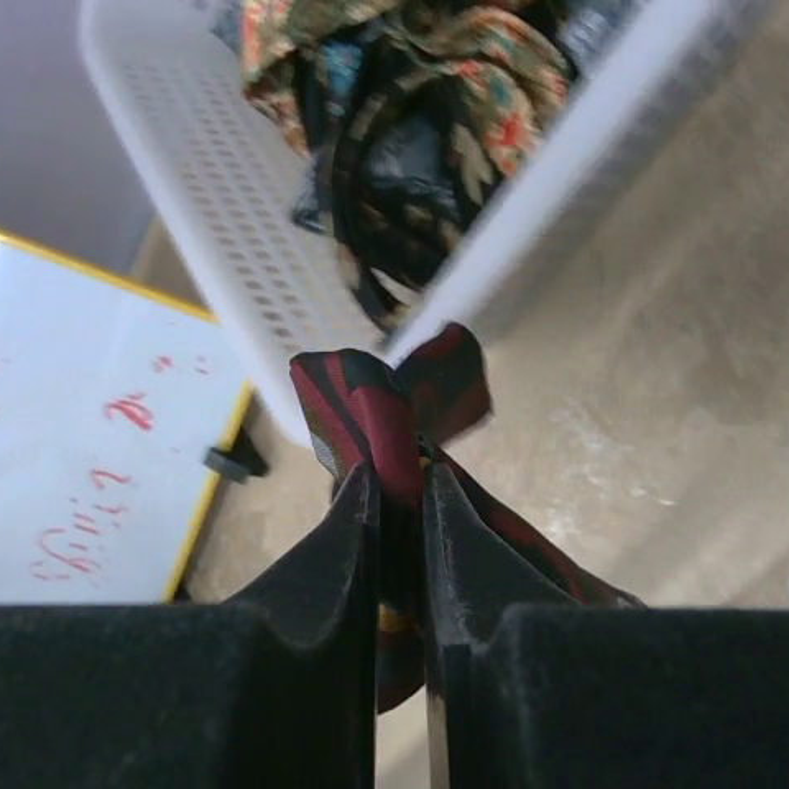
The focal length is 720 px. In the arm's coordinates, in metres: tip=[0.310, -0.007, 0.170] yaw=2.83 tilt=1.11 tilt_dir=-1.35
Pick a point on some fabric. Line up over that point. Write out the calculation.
Fabric: pixel (385, 411)
Going straight down, the gripper lands at: (726, 441)
Error right in the picture ≈ 0.004 m
Error up in the picture ≈ 0.015 m
Picture right, in the arm's axes = (cos(yaw), sin(yaw)) = (cos(2.83), sin(2.83)) = (-0.952, 0.307)
Picture up, in the arm's axes = (-sin(yaw), cos(yaw)) = (-0.307, -0.952)
Move = error right × picture right + error up × picture up = 0.004 × (-0.952, 0.307) + 0.015 × (-0.307, -0.952) = (-0.008, -0.013) m
New position = tip + move = (0.310, -0.007) + (-0.008, -0.013) = (0.302, -0.020) m
Length of the move = √((-0.008)² + (-0.013)²) = 0.015 m
Lined up before moving (within 0.02 m)? 0.015 < 0.02, so yes
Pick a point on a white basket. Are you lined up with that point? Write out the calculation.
White basket: pixel (216, 163)
Going straight down, the gripper lands at: (726, 441)
Error right in the picture ≈ -0.233 m
Error up in the picture ≈ 0.139 m
Picture right, in the arm's axes = (cos(yaw), sin(yaw)) = (cos(2.83), sin(2.83)) = (-0.952, 0.307)
Picture up, in the arm's axes = (-sin(yaw), cos(yaw)) = (-0.307, -0.952)
Move = error right × picture right + error up × picture up = -0.233 × (-0.952, 0.307) + 0.139 × (-0.307, -0.952) = (0.179, -0.204) m
New position = tip + move = (0.310, -0.007) + (0.179, -0.204) = (0.489, -0.211) m
Length of the move = √(0.179² + (-0.204)²) = 0.271 m
Lined up (within 0.02 m)? 0.271 ≥ 0.02, so no
